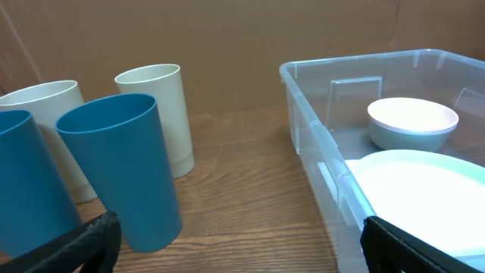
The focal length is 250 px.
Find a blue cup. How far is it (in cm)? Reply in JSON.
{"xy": [108, 129], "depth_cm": 19.9}
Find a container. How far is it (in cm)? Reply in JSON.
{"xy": [336, 84], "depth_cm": 43.5}
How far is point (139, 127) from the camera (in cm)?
21.6
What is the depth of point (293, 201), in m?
0.331
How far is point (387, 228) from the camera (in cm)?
8.1
